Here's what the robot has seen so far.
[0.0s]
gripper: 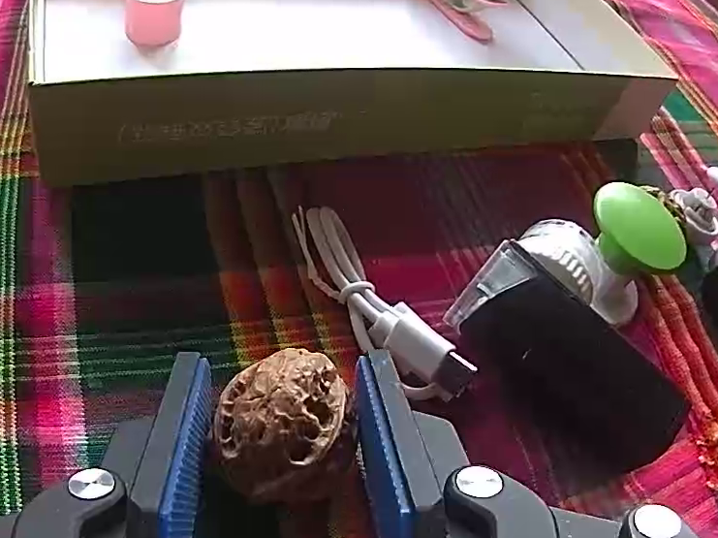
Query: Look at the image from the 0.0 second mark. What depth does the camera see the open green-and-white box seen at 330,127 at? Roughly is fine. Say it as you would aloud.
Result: one hundred seventy-one millimetres
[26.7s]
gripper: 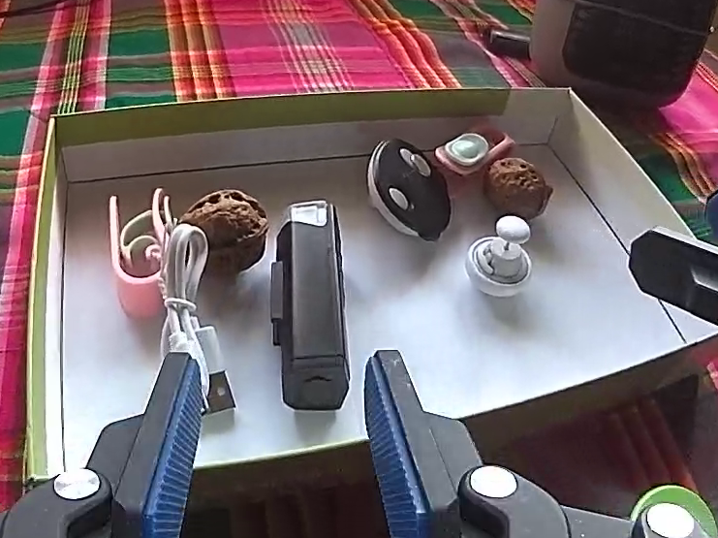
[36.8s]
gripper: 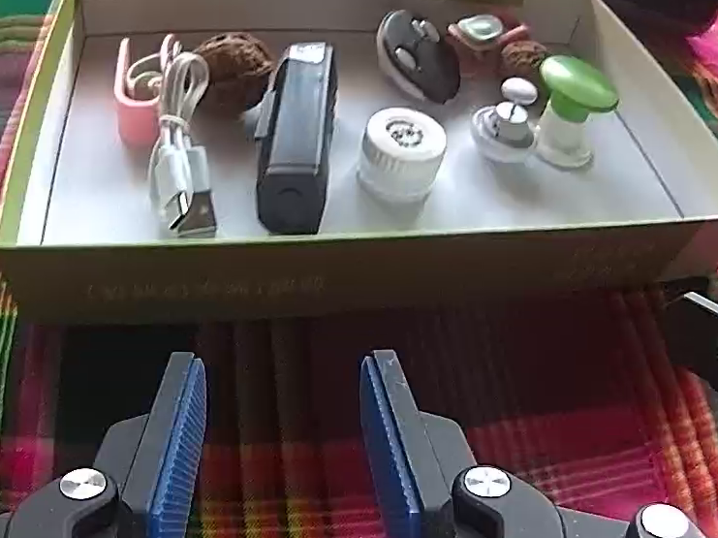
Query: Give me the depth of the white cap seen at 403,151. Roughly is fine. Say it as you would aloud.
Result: one hundred eighty-five millimetres
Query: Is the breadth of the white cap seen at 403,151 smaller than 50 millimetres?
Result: yep
